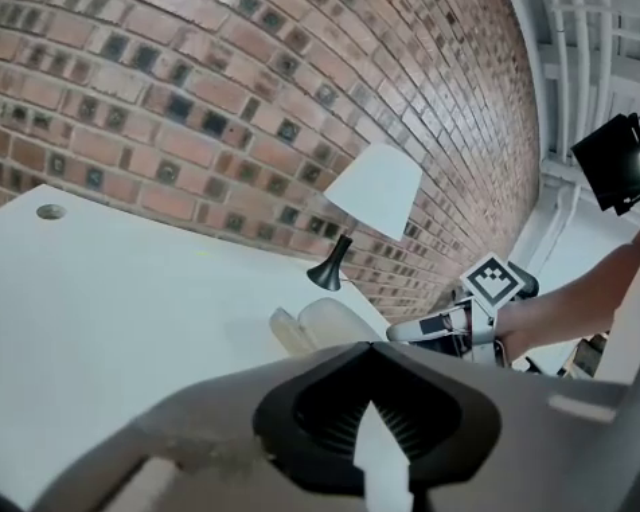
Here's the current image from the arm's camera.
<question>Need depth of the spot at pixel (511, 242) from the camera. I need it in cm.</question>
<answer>170.4</answer>
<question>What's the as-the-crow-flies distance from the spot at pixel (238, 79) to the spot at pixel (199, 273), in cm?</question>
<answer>37.2</answer>
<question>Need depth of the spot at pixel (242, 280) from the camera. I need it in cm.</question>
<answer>38.9</answer>
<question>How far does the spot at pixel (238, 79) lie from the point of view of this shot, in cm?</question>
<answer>31.5</answer>
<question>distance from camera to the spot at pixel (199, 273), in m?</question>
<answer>0.342</answer>
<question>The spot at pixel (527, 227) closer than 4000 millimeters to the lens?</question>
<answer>Yep</answer>
